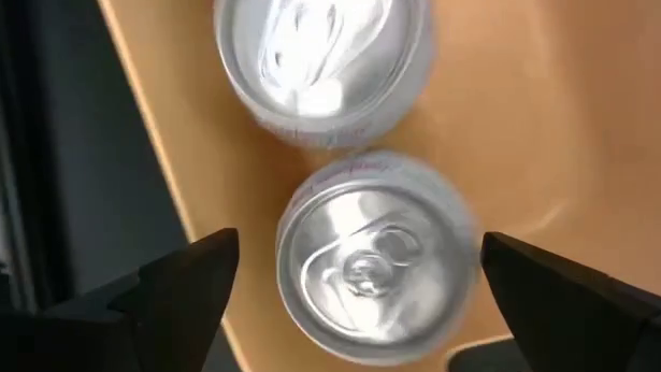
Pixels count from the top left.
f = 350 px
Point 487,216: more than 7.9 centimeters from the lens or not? yes
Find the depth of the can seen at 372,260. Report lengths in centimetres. Roughly 9.1 centimeters.
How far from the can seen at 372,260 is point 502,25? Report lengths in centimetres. About 15.6 centimeters.
